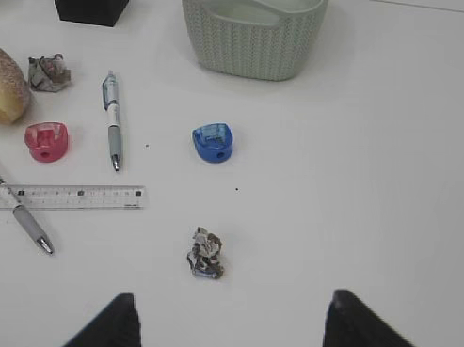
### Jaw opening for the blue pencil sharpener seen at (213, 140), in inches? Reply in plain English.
The blue pencil sharpener seen at (213, 140) measures 1.4 inches across.

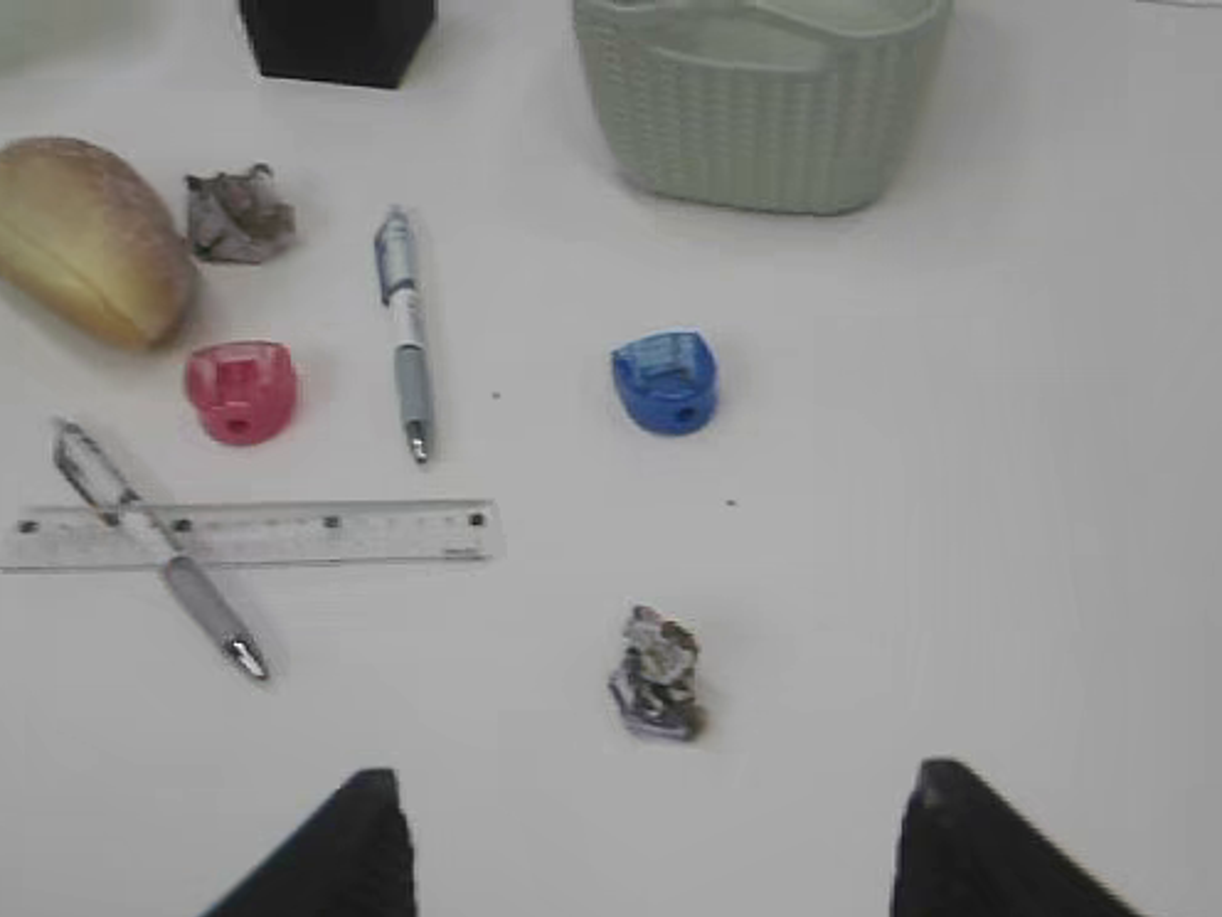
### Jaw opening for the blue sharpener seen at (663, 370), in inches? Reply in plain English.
The blue sharpener seen at (663, 370) measures 1.4 inches across.

